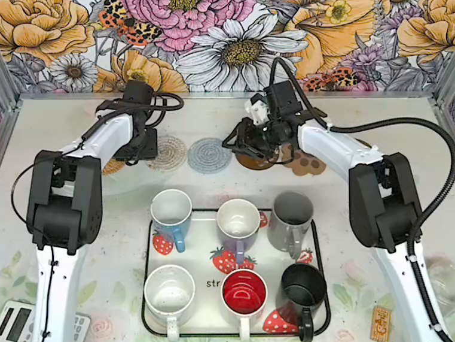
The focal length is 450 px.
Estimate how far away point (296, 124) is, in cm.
84.3
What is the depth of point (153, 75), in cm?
124.3
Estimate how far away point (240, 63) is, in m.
1.215
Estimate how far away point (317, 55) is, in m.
1.195
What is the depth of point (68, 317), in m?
0.667
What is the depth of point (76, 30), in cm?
112.7
